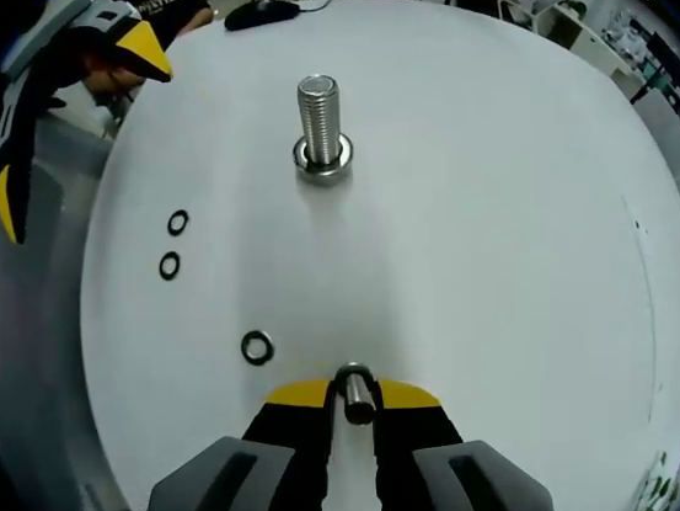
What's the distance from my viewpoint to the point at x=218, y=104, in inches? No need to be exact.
7in or so.
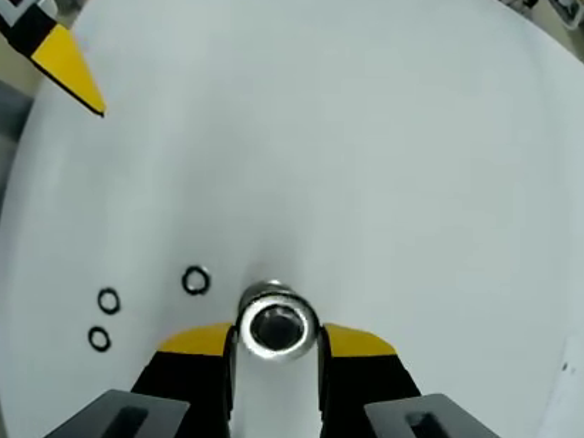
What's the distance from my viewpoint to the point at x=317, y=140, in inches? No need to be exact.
8in or so.
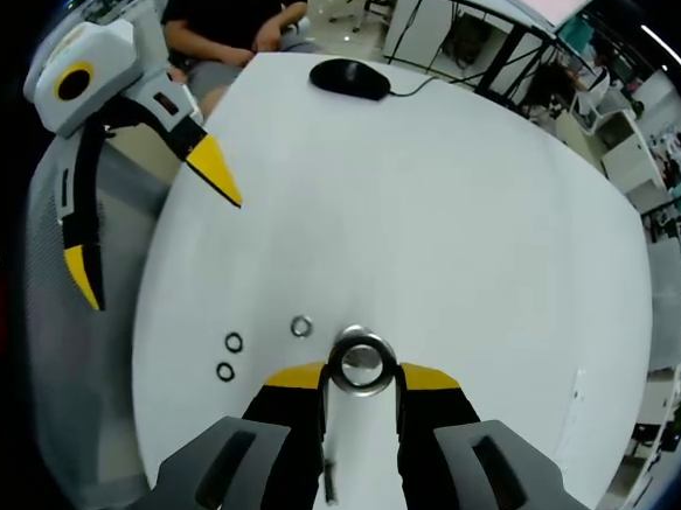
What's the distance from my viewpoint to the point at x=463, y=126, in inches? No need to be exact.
11in or so.
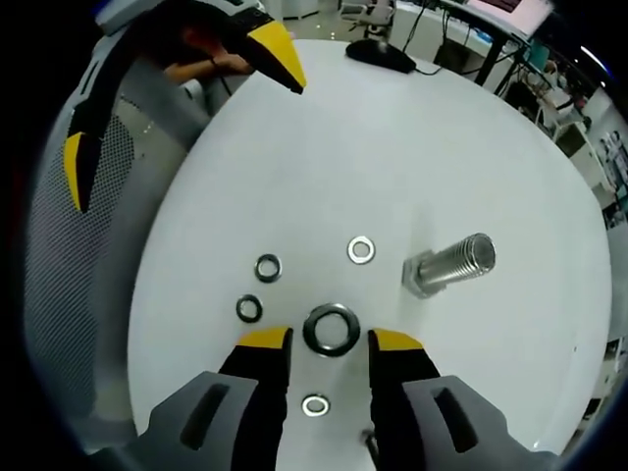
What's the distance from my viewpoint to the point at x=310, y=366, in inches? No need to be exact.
5in or so.
